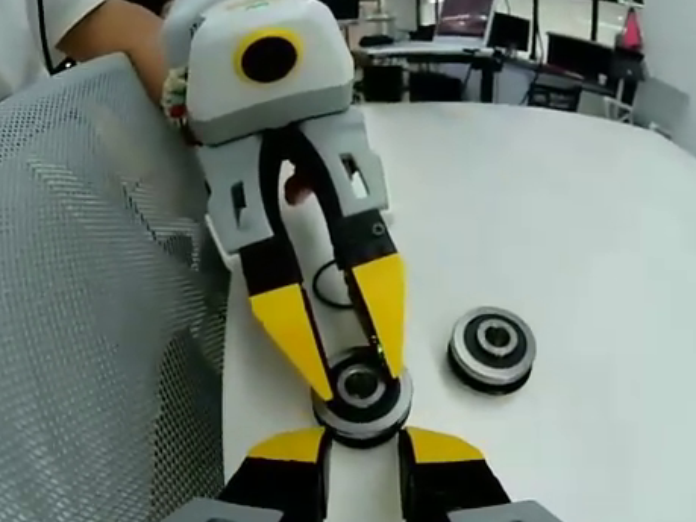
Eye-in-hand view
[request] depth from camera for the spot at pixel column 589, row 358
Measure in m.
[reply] 0.134 meters, roughly.
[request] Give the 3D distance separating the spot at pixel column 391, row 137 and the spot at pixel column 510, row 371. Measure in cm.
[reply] About 34.1 centimeters.
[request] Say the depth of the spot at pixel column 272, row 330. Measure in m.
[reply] About 0.115 meters from the camera.
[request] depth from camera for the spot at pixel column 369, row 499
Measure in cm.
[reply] 10.1 centimeters from the camera.
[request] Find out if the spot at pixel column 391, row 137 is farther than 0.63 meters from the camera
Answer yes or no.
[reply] No.
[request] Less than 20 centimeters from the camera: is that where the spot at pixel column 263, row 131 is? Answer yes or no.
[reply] Yes.
